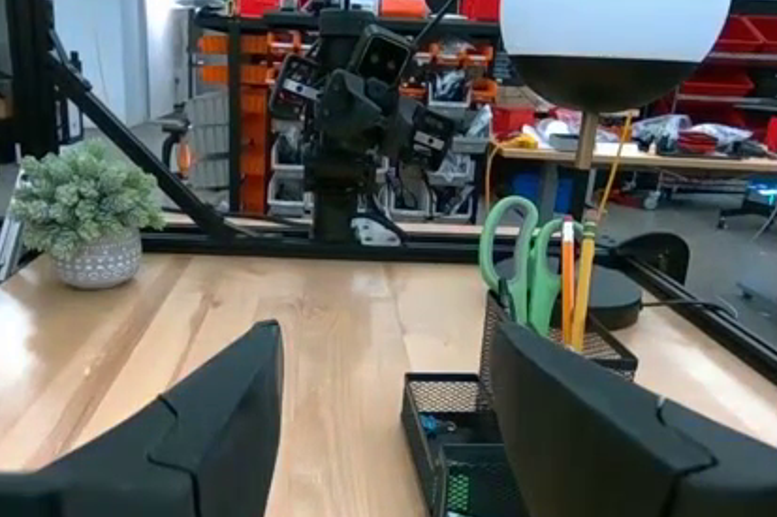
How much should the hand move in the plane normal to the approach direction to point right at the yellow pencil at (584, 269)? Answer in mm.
149 millimetres to the right / 93 millimetres down
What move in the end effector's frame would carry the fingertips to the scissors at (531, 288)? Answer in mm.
124 millimetres to the right / 113 millimetres down / 270 millimetres forward
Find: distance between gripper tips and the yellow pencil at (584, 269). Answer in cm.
~30.9 centimetres
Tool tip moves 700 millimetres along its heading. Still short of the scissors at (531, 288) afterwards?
no
